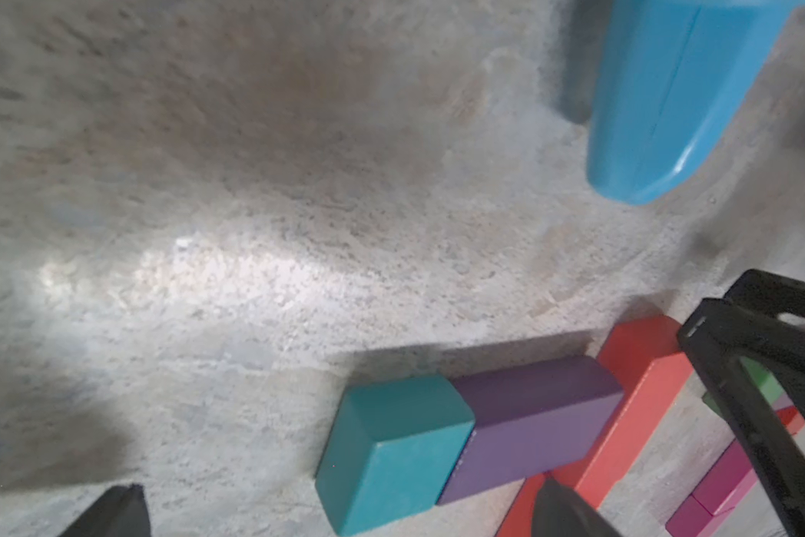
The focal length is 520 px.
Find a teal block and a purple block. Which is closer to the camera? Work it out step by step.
Teal block: at (401, 425), depth: about 11.0 cm
Purple block: at (544, 406), depth: about 13.3 cm
Comparison: 11.0 < 13.3
Closer to the camera: teal block
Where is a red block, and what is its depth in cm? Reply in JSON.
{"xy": [642, 355], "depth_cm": 15.3}
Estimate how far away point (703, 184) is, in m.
0.14
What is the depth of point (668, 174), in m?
0.09
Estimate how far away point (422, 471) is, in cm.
11.9
